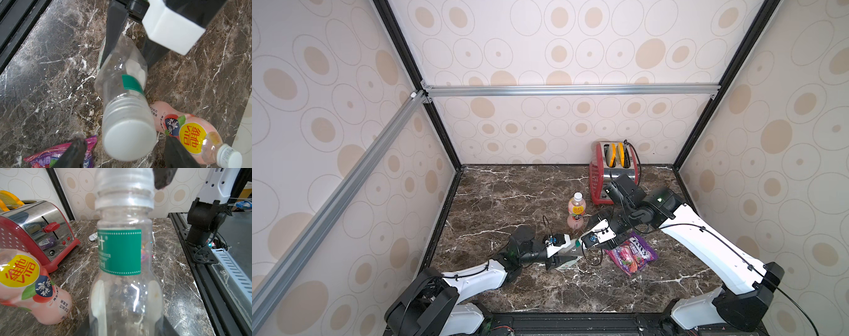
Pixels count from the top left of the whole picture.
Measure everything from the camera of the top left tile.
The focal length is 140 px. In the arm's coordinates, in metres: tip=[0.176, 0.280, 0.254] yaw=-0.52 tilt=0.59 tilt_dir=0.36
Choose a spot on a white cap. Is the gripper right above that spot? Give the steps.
White cap: at (129, 141)
Spot straight below the gripper: (126, 143)
Gap right in the image ≈ 0.003 m
Gap up in the image ≈ 0.001 m
Image right, in the arm's axes = (cos(yaw), sin(yaw)) = (cos(-0.52), sin(-0.52)) = (0.868, -0.497)
Image up, in the arm's axes = (-sin(yaw), cos(yaw)) = (0.497, 0.868)
Move = gap right * image right + gap up * image up = 0.003 * (0.868, -0.497) + 0.001 * (0.497, 0.868) = (0.003, -0.001) m
Target = tip + move = (0.176, 0.280) + (0.003, -0.001) = (0.179, 0.279) m
Length of the move = sqrt(0.003^2 + (-0.001)^2) = 0.003 m
Lined up (within 0.02 m)? 0.003 < 0.02, so yes
